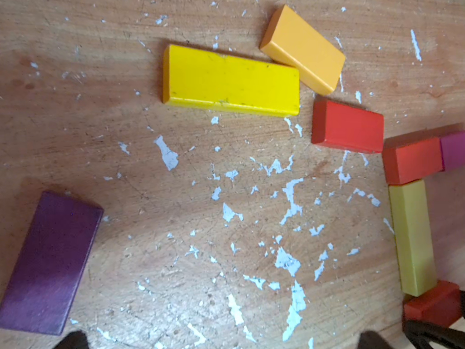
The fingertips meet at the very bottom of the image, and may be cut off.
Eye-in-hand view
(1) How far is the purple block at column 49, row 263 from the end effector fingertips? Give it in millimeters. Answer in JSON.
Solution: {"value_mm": 93}
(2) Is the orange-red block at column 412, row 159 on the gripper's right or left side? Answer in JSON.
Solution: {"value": "right"}
